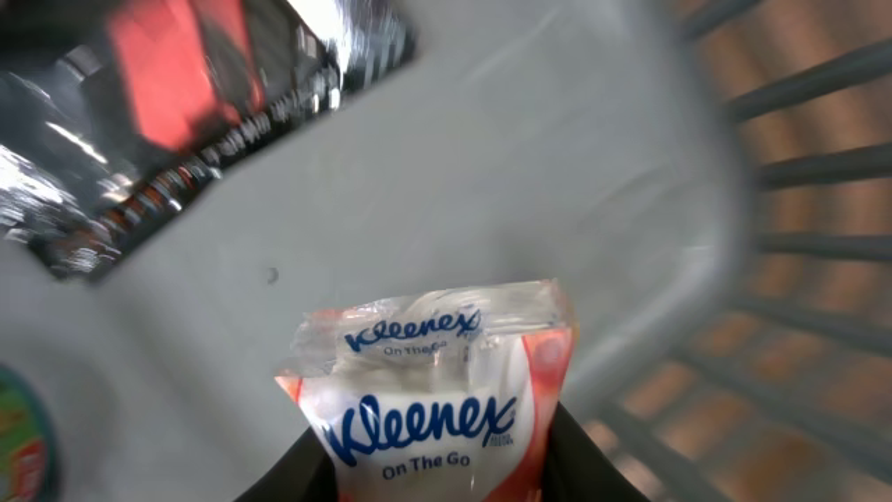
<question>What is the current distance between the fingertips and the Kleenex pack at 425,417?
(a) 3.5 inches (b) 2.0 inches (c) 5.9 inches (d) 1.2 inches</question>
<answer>d</answer>
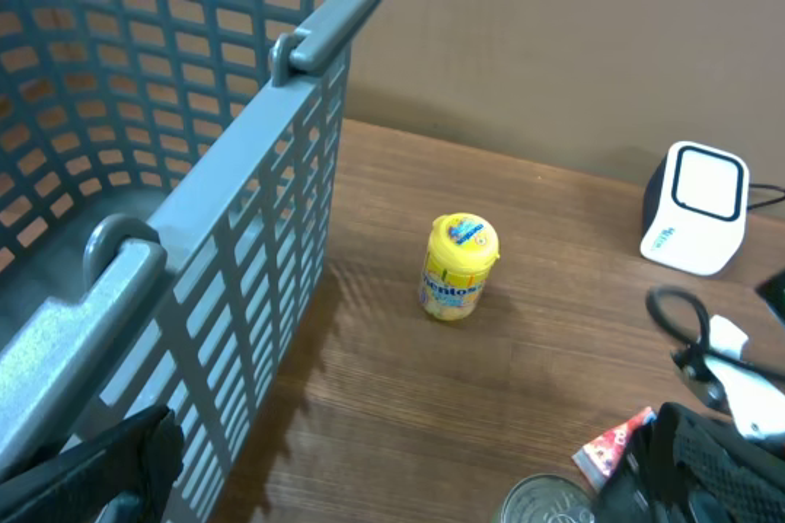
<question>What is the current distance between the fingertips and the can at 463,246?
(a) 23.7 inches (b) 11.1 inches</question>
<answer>b</answer>
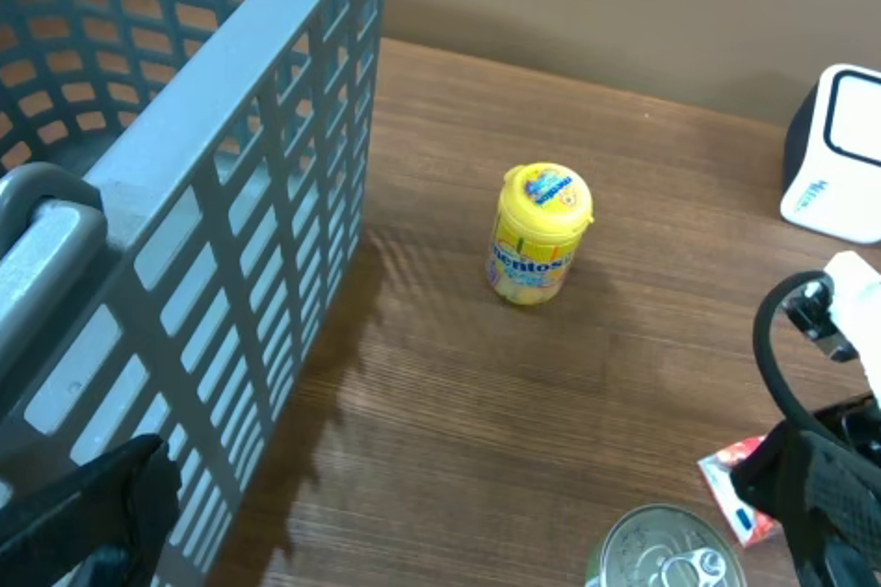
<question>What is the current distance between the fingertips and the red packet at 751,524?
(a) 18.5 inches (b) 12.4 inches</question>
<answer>b</answer>
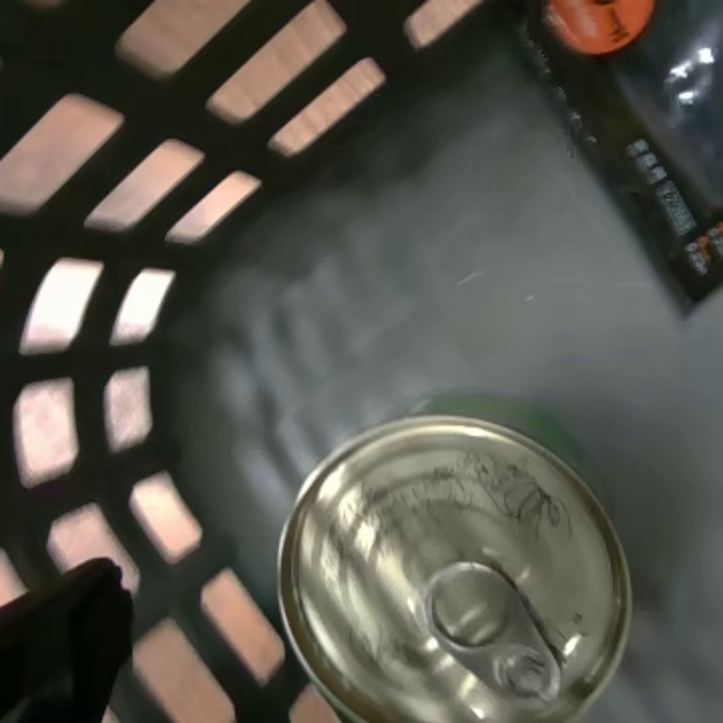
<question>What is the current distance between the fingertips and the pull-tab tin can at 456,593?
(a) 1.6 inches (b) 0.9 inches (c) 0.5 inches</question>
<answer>a</answer>
